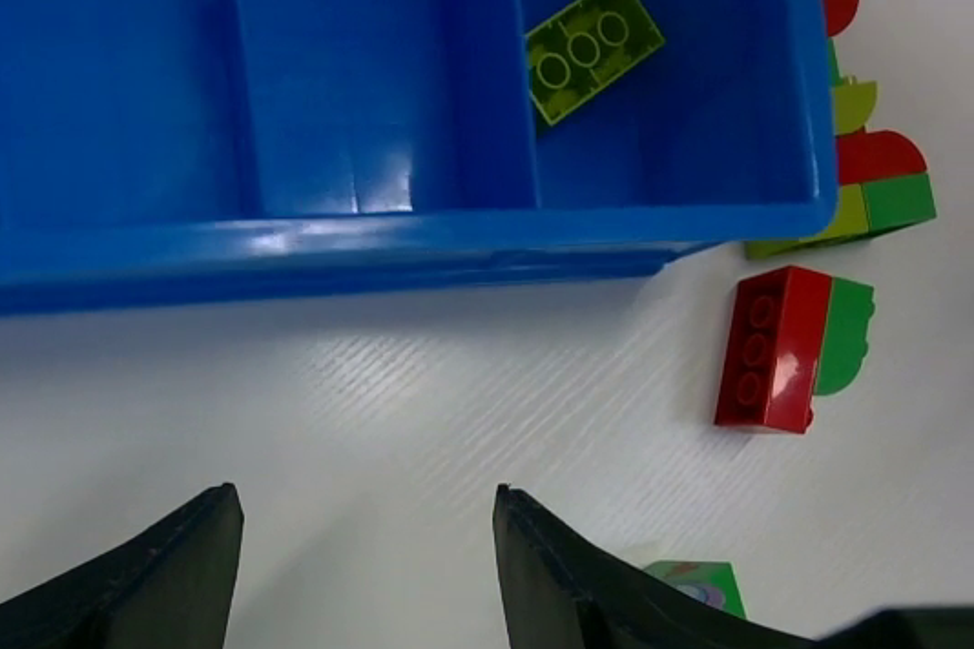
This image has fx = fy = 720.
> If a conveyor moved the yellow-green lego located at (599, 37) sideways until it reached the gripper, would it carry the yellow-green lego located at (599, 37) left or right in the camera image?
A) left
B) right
A
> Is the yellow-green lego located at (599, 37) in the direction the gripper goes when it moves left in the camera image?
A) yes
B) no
B
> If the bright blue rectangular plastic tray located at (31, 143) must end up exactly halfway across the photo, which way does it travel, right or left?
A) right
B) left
A
